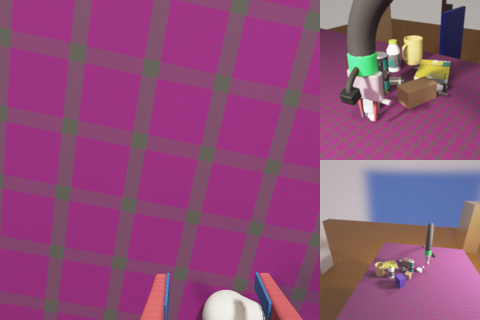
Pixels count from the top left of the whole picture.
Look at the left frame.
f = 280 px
(1) What planar nudge makes the fingers point straight at the bulb at (233,317) (millimetres)?
Solution: 10 mm to the right and 23 mm down
(2) Compute the distance along the gripper's forward axis from the finger tips to the bulb at (233,317). (in millimetres)
Solution: about 8 mm
